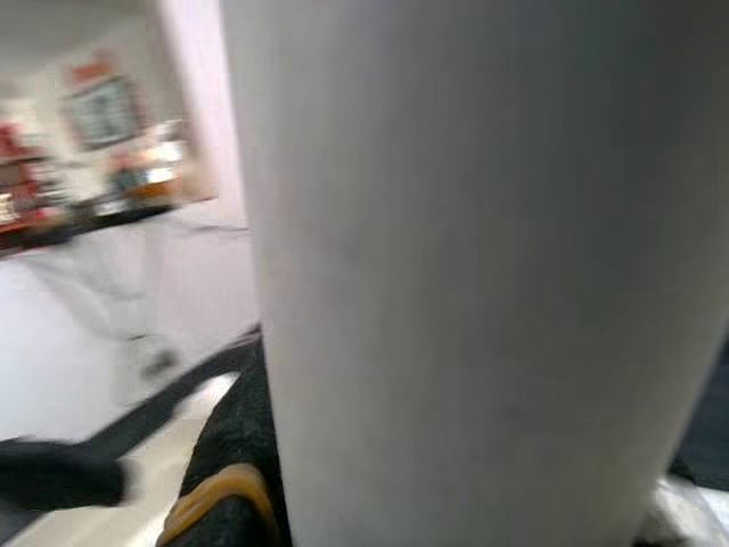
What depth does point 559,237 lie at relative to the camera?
0.04 metres

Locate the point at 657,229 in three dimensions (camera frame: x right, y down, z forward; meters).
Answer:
(0.027, -0.004, 0.042)

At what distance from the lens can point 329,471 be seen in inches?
2.41

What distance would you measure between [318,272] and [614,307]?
30 millimetres

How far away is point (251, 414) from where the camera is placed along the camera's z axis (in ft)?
0.23

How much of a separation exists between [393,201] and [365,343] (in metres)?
0.02

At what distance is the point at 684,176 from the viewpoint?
41 mm

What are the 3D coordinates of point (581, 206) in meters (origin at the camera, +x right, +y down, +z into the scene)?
(0.019, -0.005, 0.041)

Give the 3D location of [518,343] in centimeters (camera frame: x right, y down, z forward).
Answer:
(1.5, 0.7, 4.6)

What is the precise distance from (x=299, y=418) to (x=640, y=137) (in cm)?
5.0

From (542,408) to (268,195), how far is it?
3.9 centimetres

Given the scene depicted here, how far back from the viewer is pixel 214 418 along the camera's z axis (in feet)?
0.24

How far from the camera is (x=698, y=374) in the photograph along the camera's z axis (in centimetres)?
5.7

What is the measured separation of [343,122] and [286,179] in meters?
0.01

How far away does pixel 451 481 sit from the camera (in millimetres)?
54

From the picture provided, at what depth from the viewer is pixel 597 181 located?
0.132 ft

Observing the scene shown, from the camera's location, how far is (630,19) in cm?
3.6
